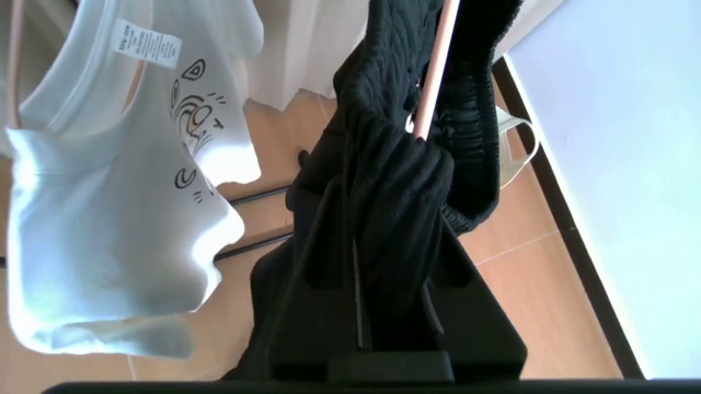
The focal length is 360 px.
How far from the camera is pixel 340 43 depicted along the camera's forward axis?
107.1 cm

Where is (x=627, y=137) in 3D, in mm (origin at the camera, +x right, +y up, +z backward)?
(927, 195, -1171)

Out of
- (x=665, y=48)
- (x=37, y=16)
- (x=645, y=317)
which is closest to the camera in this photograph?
(x=37, y=16)

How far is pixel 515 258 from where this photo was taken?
1.455m

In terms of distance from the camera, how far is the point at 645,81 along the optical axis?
1.091m

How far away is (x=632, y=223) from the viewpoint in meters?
1.217

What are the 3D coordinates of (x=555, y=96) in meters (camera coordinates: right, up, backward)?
(0.822, 0.393, -1.399)

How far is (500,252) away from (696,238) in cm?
58.4

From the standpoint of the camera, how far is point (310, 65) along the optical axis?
120.8cm

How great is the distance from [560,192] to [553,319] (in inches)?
20.44

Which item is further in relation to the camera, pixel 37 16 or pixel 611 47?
pixel 611 47

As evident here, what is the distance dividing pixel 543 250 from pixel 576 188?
28.9 centimetres

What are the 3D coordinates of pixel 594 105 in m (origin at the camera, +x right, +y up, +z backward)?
(0.876, 0.322, -1.256)

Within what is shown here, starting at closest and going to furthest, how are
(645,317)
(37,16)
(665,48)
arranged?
1. (37,16)
2. (665,48)
3. (645,317)

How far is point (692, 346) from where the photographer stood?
1168mm

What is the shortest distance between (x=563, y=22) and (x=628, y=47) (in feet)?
0.908

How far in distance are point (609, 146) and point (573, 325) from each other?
0.736m

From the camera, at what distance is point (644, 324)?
1297mm

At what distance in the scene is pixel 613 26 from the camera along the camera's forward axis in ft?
3.788

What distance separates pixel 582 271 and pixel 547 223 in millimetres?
235

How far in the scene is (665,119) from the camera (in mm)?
1057

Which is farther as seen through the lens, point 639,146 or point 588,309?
point 588,309

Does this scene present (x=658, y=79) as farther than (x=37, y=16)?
Yes
